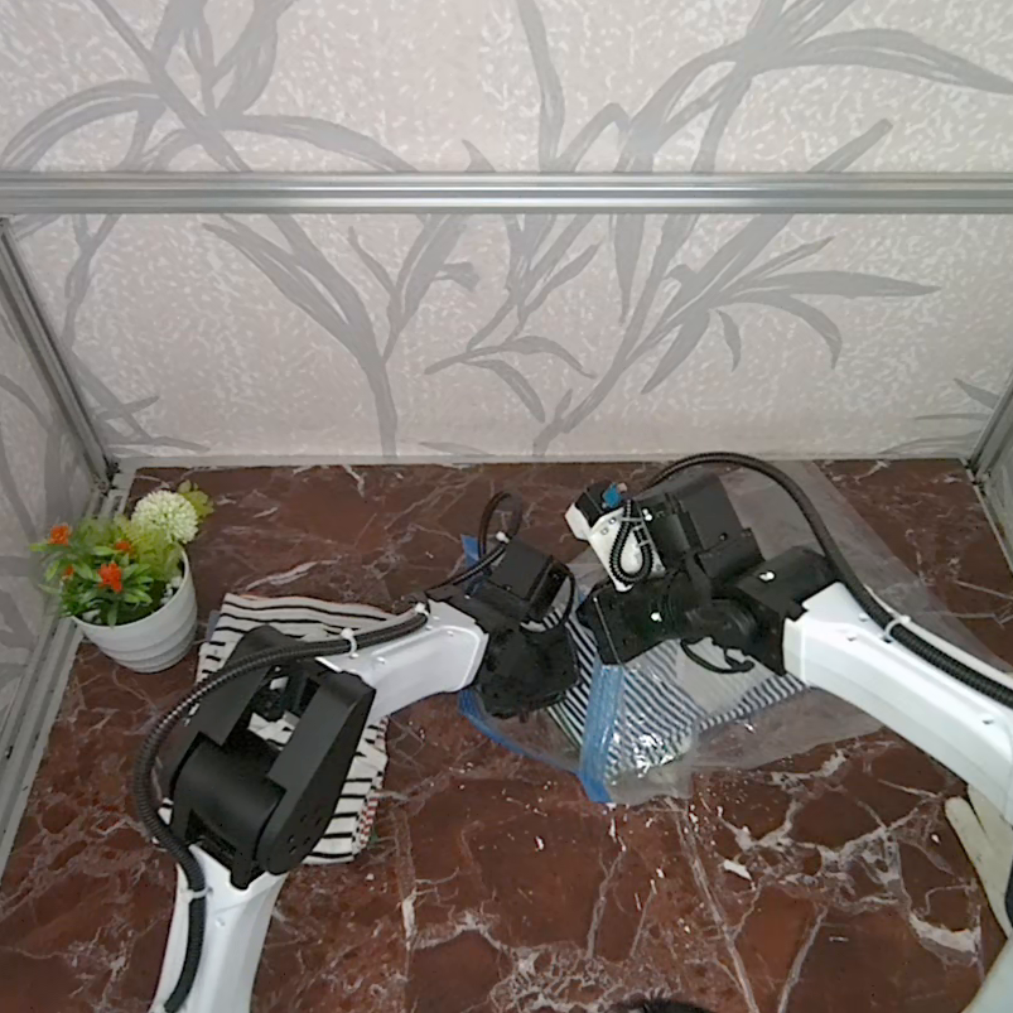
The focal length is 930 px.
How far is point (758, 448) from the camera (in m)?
1.270
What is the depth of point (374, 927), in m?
0.857
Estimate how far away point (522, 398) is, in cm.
120.2
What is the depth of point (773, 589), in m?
0.626
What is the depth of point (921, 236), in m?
1.033
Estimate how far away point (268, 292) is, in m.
1.076
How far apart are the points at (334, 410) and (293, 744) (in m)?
0.729
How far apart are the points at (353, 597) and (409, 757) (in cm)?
22.1
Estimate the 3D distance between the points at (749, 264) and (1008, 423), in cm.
42.4
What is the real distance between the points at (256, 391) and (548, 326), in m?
0.381
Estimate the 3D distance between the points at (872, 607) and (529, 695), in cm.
39.0
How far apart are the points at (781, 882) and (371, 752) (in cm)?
41.2
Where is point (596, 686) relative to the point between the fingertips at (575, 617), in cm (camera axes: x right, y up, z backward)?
1.6, -6.1, 2.8
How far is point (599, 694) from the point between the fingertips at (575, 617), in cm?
7.7
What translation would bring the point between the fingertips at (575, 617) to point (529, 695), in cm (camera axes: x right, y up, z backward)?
-4.3, -7.7, -2.4
